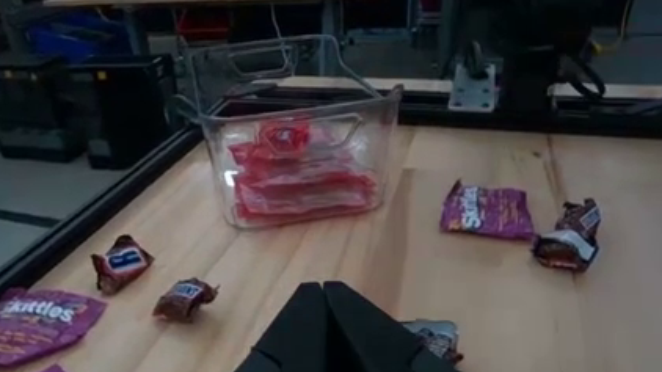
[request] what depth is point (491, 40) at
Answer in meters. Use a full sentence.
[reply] Relative to the camera, point (491, 40) sits at a depth of 0.601 meters.
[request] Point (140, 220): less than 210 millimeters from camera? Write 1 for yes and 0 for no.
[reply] 0
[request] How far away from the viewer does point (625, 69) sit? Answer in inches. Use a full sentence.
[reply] Point (625, 69) appears at a camera distance of 130.9 inches.
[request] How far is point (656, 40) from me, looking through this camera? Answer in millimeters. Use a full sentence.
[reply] The depth of point (656, 40) is 3817 millimeters.
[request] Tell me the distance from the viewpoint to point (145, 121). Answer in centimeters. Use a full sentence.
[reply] The distance from the camera to point (145, 121) is 235.5 centimeters.
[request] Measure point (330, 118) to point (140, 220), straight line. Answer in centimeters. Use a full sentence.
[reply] The direct distance between point (330, 118) and point (140, 220) works out to 19.8 centimeters.
